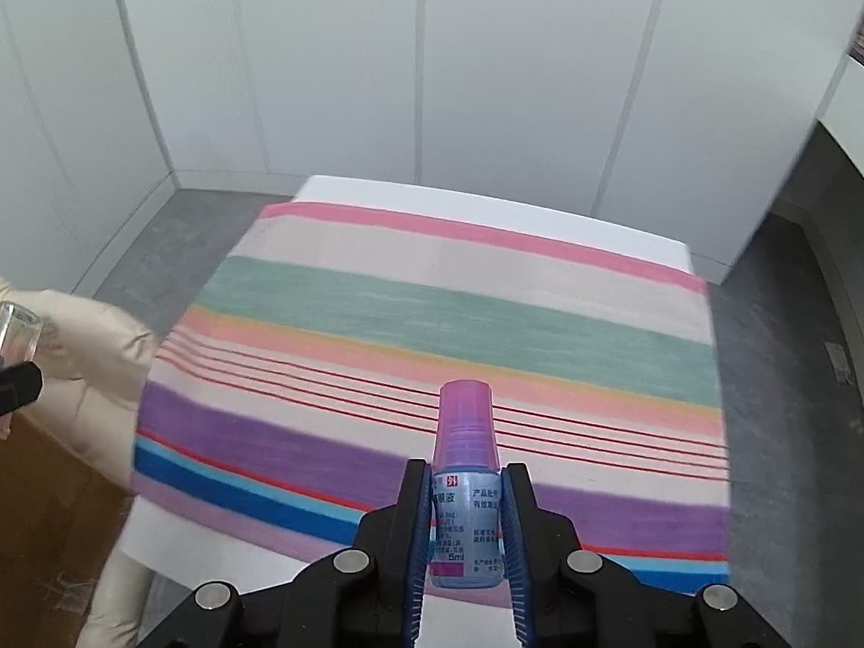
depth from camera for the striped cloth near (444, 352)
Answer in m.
0.446 m.
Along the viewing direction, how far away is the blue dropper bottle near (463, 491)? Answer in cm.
11.0 cm.
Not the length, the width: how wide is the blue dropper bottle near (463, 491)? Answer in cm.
1.8 cm.
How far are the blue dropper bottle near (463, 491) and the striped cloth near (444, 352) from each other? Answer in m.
0.339 m.
